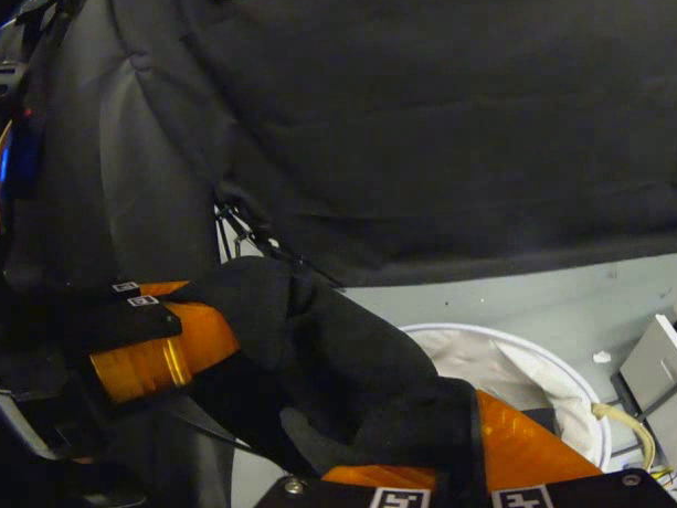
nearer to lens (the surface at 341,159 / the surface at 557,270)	surface at 341,159
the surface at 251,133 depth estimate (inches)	33.8
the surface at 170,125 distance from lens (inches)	31.9
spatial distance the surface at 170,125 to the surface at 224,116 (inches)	6.3
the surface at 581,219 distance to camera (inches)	31.9
